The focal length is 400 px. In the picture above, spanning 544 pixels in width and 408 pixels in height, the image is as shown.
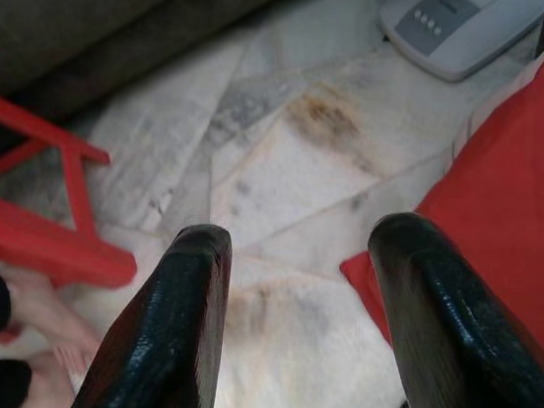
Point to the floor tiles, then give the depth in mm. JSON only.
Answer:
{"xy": [283, 166], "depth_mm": 798}

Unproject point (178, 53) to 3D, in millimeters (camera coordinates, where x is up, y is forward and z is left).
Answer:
(359, 963, 222)

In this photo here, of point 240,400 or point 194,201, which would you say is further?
point 194,201

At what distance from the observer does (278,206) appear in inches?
30.28

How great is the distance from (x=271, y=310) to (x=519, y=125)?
1.581 feet

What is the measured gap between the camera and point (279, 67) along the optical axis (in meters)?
0.882

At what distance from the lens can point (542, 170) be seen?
1.115 ft

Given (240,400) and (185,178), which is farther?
(185,178)

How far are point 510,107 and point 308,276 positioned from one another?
0.433 m

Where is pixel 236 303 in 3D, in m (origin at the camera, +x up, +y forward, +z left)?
(-0.179, 0.716, 0.065)

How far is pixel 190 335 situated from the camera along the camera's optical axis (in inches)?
2.31

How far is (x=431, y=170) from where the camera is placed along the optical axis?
0.723 m

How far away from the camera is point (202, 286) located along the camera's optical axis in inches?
2.64

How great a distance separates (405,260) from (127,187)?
0.865 meters

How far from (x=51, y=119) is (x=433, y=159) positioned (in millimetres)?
807

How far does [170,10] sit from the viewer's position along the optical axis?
2.606 ft

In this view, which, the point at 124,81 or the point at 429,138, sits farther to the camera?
the point at 124,81

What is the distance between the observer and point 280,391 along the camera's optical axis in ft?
2.103
